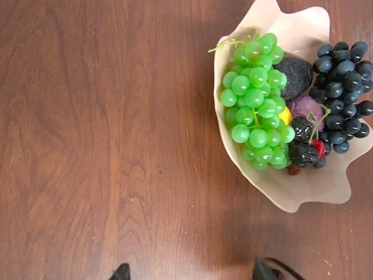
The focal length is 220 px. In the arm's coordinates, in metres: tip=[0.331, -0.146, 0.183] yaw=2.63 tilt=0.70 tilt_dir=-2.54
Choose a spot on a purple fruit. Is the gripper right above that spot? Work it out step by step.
Purple fruit: pixel (307, 105)
Going straight down, the gripper lands at: (138, 215)
Offset right in the picture ≈ 0.202 m
Offset up in the picture ≈ 0.125 m
Picture right, in the arm's axes = (cos(yaw), sin(yaw)) = (cos(2.63), sin(2.63)) = (-0.872, 0.490)
Picture up, in the arm's axes = (-sin(yaw), cos(yaw)) = (-0.490, -0.872)
Move = offset right × picture right + offset up × picture up = 0.202 × (-0.872, 0.490) + 0.125 × (-0.490, -0.872) = (-0.237, -0.010) m
New position = tip + move = (0.331, -0.146) + (-0.237, -0.010) = (0.094, -0.156) m
Distance to move = √((-0.237)² + (-0.010)²) = 0.237 m
Lined up (within 0.02 m)? 0.237 ≥ 0.02, so no
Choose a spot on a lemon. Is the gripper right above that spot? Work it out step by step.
Lemon: pixel (286, 116)
Going straight down, the gripper lands at: (138, 215)
Offset right in the picture ≈ 0.160 m
Offset up in the picture ≈ 0.106 m
Picture right, in the arm's axes = (cos(yaw), sin(yaw)) = (cos(2.63), sin(2.63)) = (-0.872, 0.490)
Picture up, in the arm's axes = (-sin(yaw), cos(yaw)) = (-0.490, -0.872)
Move = offset right × picture right + offset up × picture up = 0.160 × (-0.872, 0.490) + 0.106 × (-0.490, -0.872) = (-0.191, -0.014) m
New position = tip + move = (0.331, -0.146) + (-0.191, -0.014) = (0.140, -0.160) m
Distance to move = √((-0.191)² + (-0.014)²) = 0.192 m
Lined up (within 0.02 m)? 0.192 ≥ 0.02, so no
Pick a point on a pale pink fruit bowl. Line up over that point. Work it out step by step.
Pale pink fruit bowl: pixel (293, 21)
Going straight down, the gripper lands at: (138, 215)
Offset right in the picture ≈ 0.187 m
Offset up in the picture ≈ 0.233 m
Picture right, in the arm's axes = (cos(yaw), sin(yaw)) = (cos(2.63), sin(2.63)) = (-0.872, 0.490)
Picture up, in the arm's axes = (-sin(yaw), cos(yaw)) = (-0.490, -0.872)
Move = offset right × picture right + offset up × picture up = 0.187 × (-0.872, 0.490) + 0.233 × (-0.490, -0.872) = (-0.277, -0.112) m
New position = tip + move = (0.331, -0.146) + (-0.277, -0.112) = (0.054, -0.258) m
Distance to move = √((-0.277)² + (-0.112)²) = 0.299 m
Already lined up (within 0.02 m)? 0.299 ≥ 0.02, so no
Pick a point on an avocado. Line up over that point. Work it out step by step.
Avocado: pixel (293, 76)
Going straight down, the gripper lands at: (138, 215)
Offset right in the picture ≈ 0.172 m
Offset up in the picture ≈ 0.154 m
Picture right, in the arm's axes = (cos(yaw), sin(yaw)) = (cos(2.63), sin(2.63)) = (-0.872, 0.490)
Picture up, in the arm's axes = (-sin(yaw), cos(yaw)) = (-0.490, -0.872)
Move = offset right × picture right + offset up × picture up = 0.172 × (-0.872, 0.490) + 0.154 × (-0.490, -0.872) = (-0.225, -0.050) m
New position = tip + move = (0.331, -0.146) + (-0.225, -0.050) = (0.106, -0.196) m
Distance to move = √((-0.225)² + (-0.050)²) = 0.230 m
Already lined up (within 0.02 m)? 0.230 ≥ 0.02, so no
